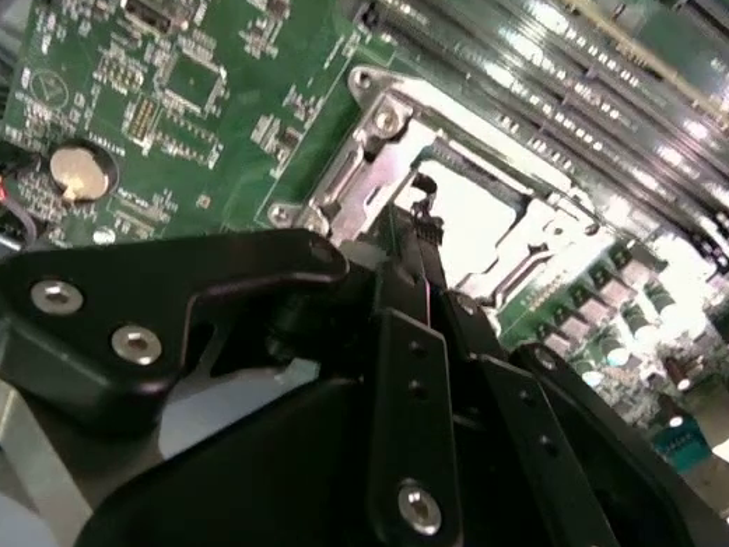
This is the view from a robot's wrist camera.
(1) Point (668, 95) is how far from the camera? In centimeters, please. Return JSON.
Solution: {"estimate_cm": 16.4}
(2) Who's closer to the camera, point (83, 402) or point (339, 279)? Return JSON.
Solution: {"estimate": "point (83, 402)"}
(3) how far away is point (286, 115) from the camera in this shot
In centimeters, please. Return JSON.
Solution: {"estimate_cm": 17.8}
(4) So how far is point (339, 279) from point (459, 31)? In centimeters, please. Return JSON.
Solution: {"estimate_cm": 9.2}
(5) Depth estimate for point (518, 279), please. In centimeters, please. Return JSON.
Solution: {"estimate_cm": 20.2}
